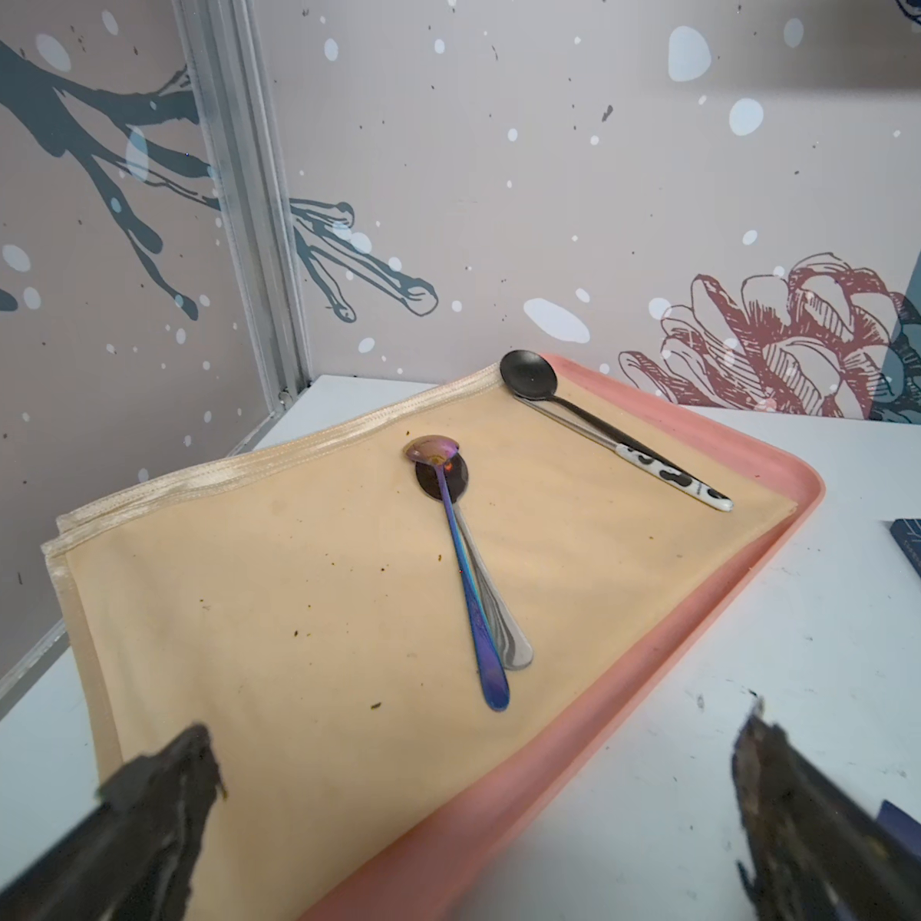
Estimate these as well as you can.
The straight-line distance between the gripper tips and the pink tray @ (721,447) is 33.6cm.
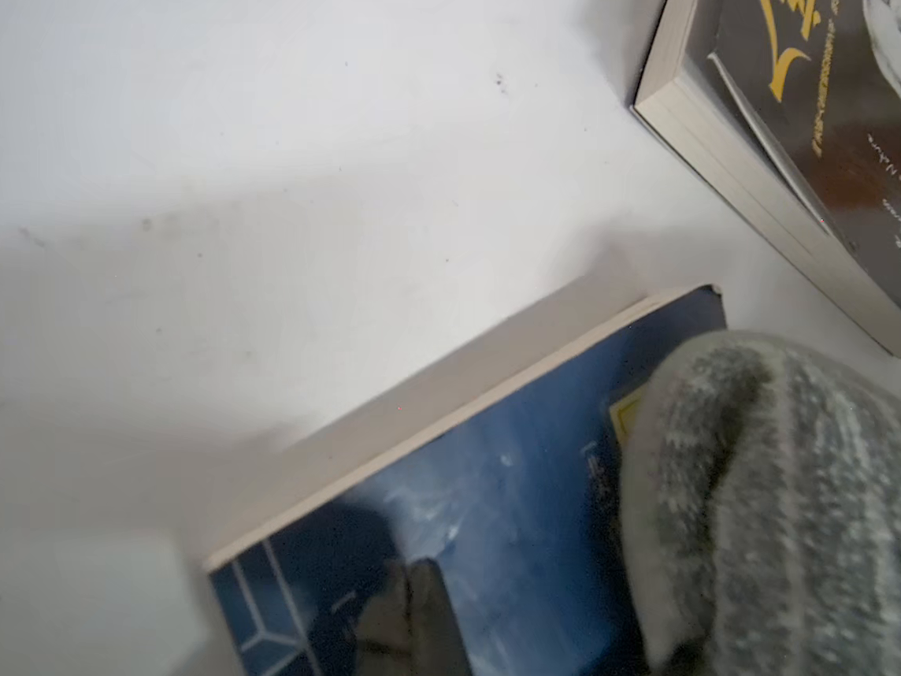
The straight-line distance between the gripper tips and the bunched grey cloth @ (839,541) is 7.3cm.
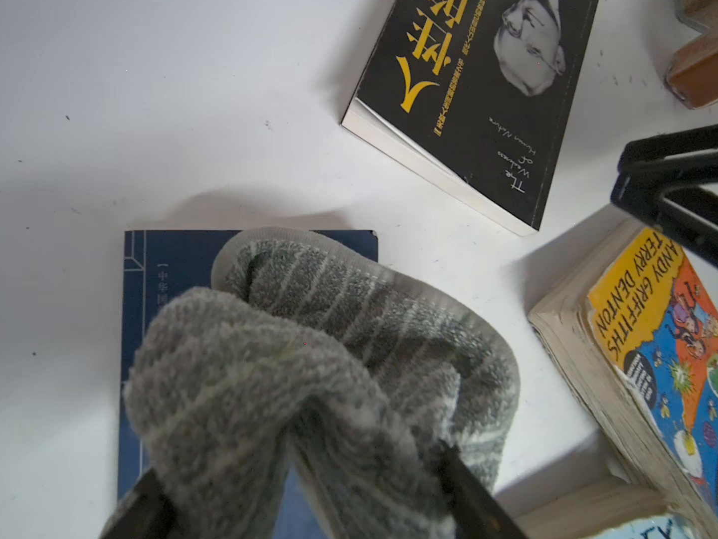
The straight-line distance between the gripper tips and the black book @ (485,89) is 23.5cm.
